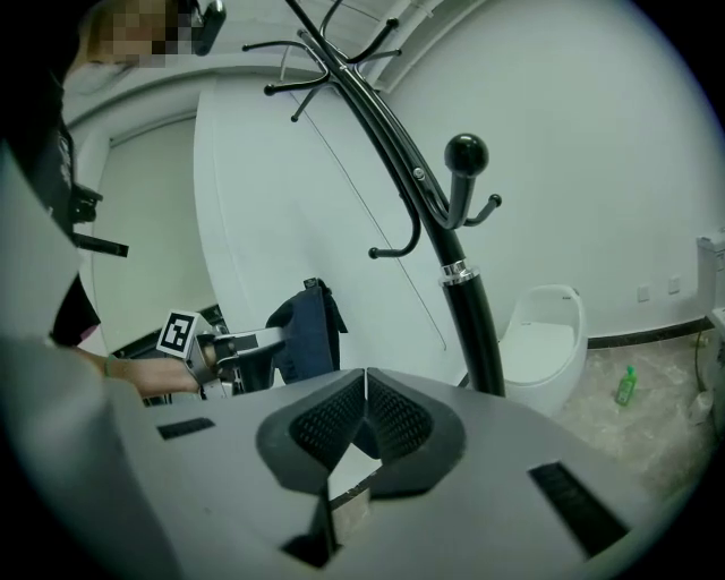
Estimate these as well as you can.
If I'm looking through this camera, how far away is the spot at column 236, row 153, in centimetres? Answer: 57.7
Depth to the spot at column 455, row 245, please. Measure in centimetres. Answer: 18.7
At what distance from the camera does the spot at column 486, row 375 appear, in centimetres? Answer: 19.3
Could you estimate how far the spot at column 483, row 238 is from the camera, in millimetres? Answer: 1059
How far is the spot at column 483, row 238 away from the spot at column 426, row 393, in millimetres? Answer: 1345
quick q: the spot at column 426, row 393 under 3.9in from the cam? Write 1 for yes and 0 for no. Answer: 1
